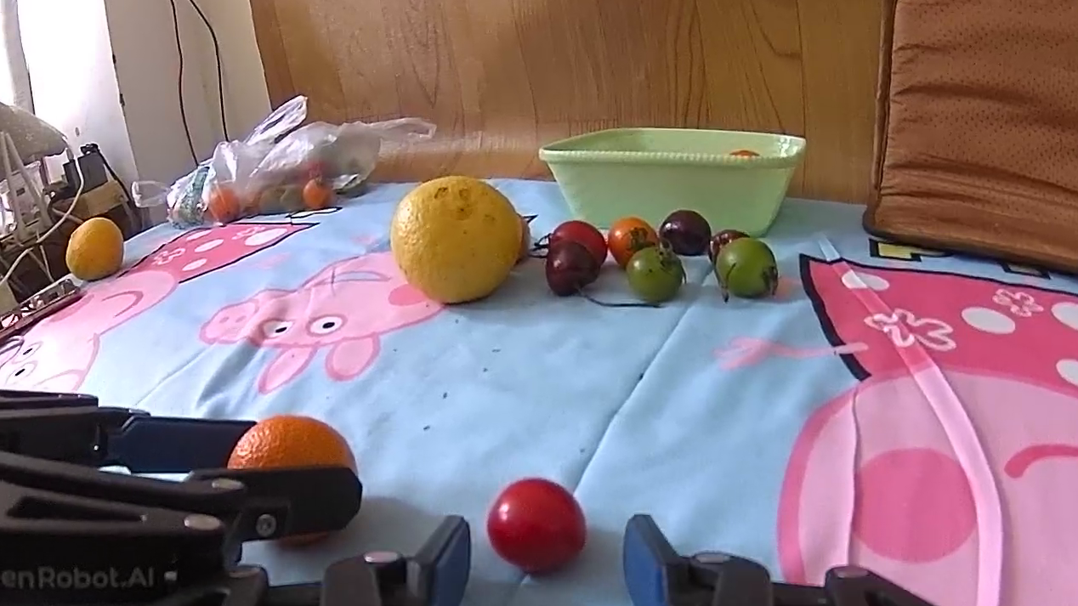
Seen from the reverse side of a transparent slide of this photo, which side of the orange tomato near x=627, y=235 is the large yellow fruit near x=453, y=232 on: left or right? Answer: Right.
If a line-scan sensor read this frame column by column starting from the left edge, which would it capture first, the orange tomato near x=627, y=235 or the large yellow fruit near x=453, y=232? Answer: The large yellow fruit.
Scanning upward from the bottom edge of the image, which of the red tomato near x=538, y=531 or the orange tomato near x=627, y=235 do you hit last? Answer: The orange tomato.
Which of the large yellow fruit near x=453, y=232 or the red tomato near x=538, y=531 would throw a shadow covering less area if both stood equally far from a single light? Answer: The red tomato.
Moving straight from the camera at a steady speed, which of the orange tomato near x=627, y=235 or the red tomato near x=538, y=531 would be reached sooner? Answer: The red tomato.
